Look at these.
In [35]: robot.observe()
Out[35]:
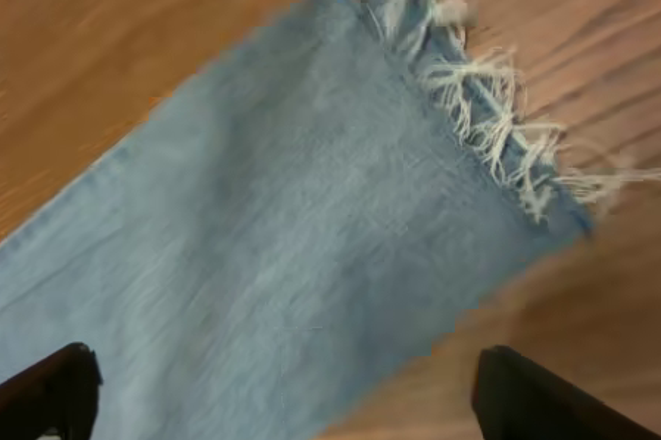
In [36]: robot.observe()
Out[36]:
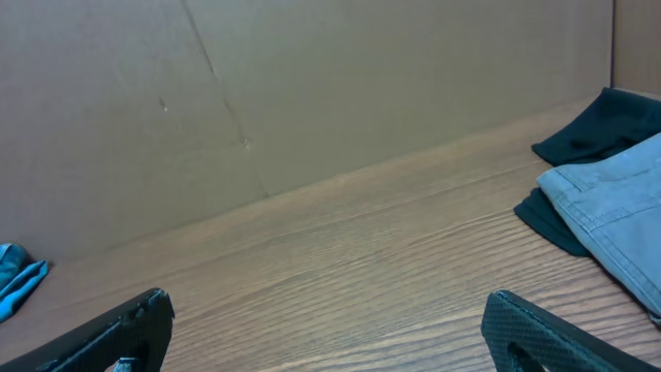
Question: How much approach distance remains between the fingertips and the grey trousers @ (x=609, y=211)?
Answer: 20.2 centimetres.

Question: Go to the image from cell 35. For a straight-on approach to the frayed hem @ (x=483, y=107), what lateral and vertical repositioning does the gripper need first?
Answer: 7.4 centimetres right, 2.6 centimetres up.

